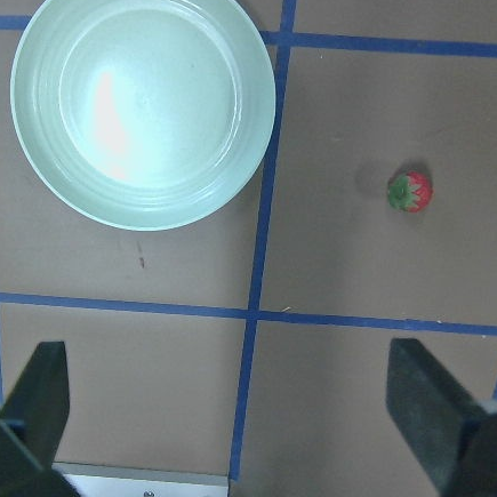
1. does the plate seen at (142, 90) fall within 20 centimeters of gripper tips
No.
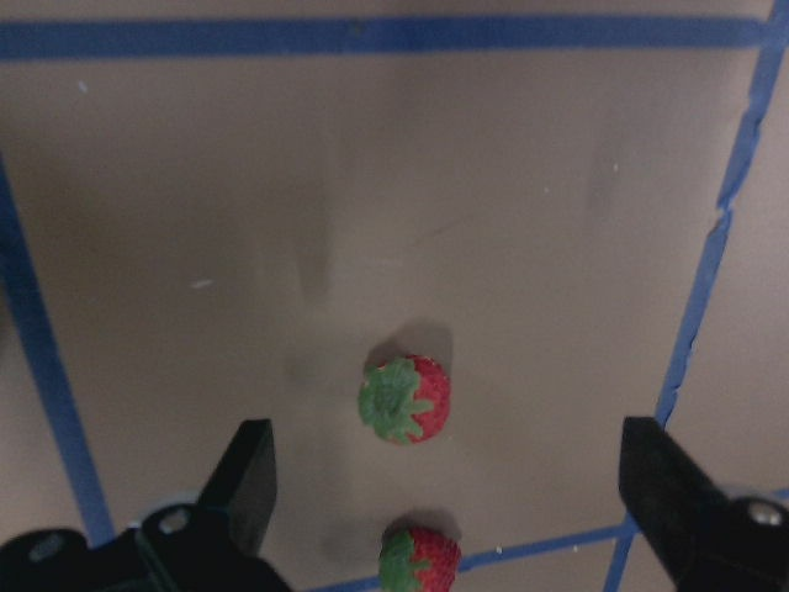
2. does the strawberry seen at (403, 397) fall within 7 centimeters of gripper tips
Yes.
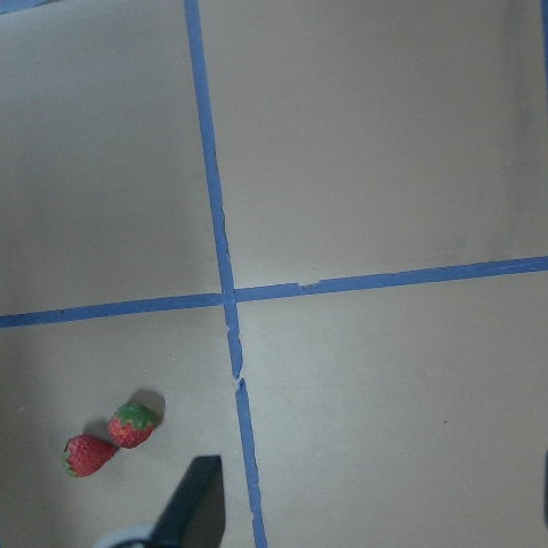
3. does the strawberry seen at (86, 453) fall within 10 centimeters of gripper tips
No.
